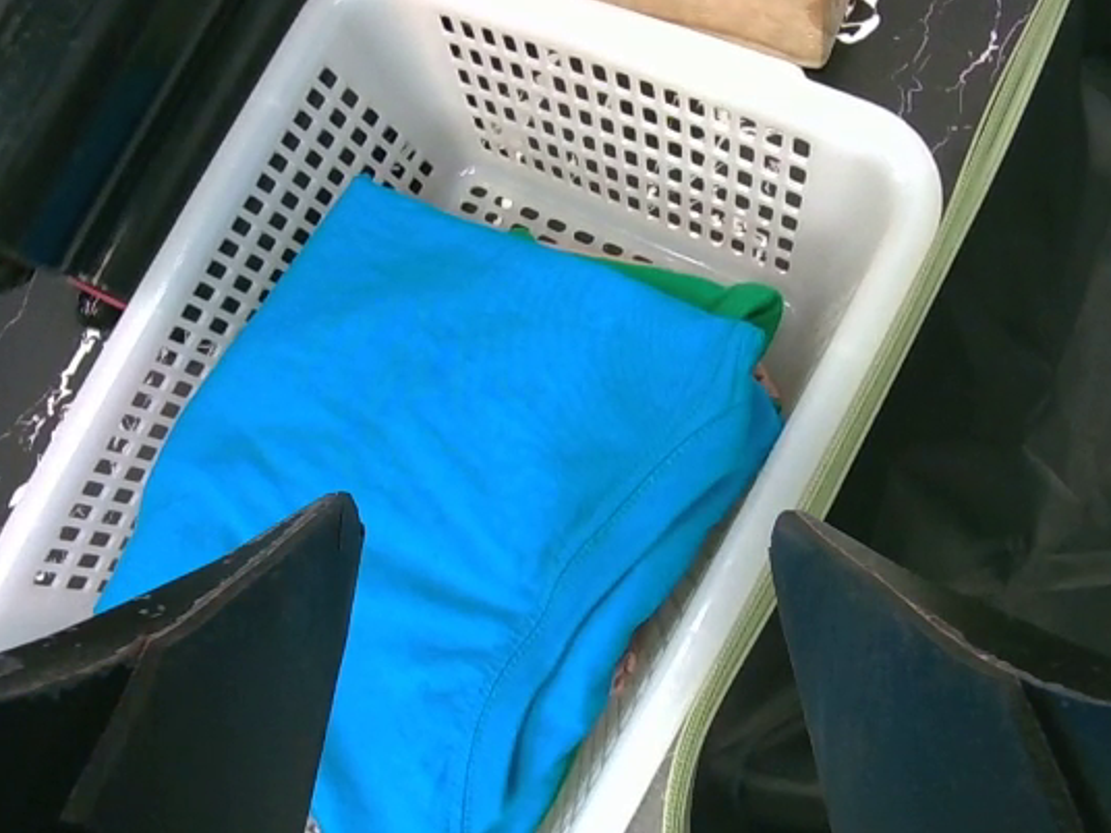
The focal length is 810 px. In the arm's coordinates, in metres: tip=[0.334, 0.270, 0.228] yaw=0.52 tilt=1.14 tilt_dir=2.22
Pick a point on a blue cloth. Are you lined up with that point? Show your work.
Blue cloth: at (542, 429)
Where the gripper would land, going straight down: (660, 570)
Gap right in the picture ≈ -0.039 m
Gap up in the picture ≈ 0.047 m
Picture right, in the arm's axes = (cos(yaw), sin(yaw)) = (cos(0.52), sin(0.52)) = (0.868, 0.497)
Picture up, in the arm's axes = (-sin(yaw), cos(yaw)) = (-0.497, 0.868)
Move = gap right × picture right + gap up × picture up = -0.039 × (0.868, 0.497) + 0.047 × (-0.497, 0.868) = (-0.057, 0.021) m
Goal = tip + move = (0.334, 0.270) + (-0.057, 0.021) = (0.277, 0.291) m
Distance to move = √((-0.057)² + 0.021²) = 0.061 m
Lined up (within 0.02 m)? 0.061 ≥ 0.02, so no
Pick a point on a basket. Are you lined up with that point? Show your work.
Basket: at (504, 98)
Where the gripper would land, going straight down: (660, 570)
Gap right in the picture ≈ -0.066 m
Gap up in the picture ≈ 0.205 m
Picture right, in the arm's axes = (cos(yaw), sin(yaw)) = (cos(0.52), sin(0.52)) = (0.868, 0.497)
Picture up, in the arm's axes = (-sin(yaw), cos(yaw)) = (-0.497, 0.868)
Move = gap right × picture right + gap up × picture up = -0.066 × (0.868, 0.497) + 0.205 × (-0.497, 0.868) = (-0.159, 0.145) m
Goal = tip + move = (0.334, 0.270) + (-0.159, 0.145) = (0.175, 0.415) m
Distance to move = √((-0.159)² + 0.145²) = 0.215 m
Lined up (within 0.02 m)? 0.215 ≥ 0.02, so no
